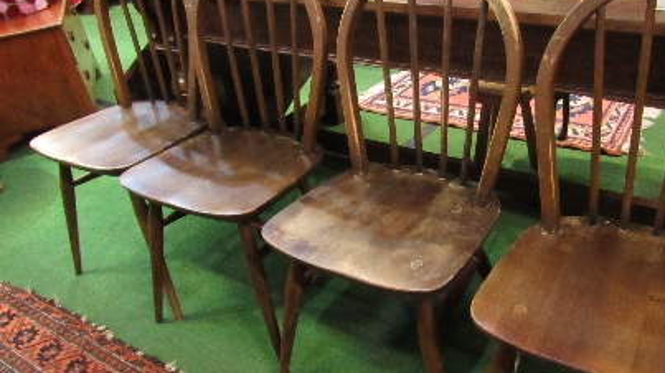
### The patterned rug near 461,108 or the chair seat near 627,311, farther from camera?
patterned rug

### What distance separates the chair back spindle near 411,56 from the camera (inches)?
47.1

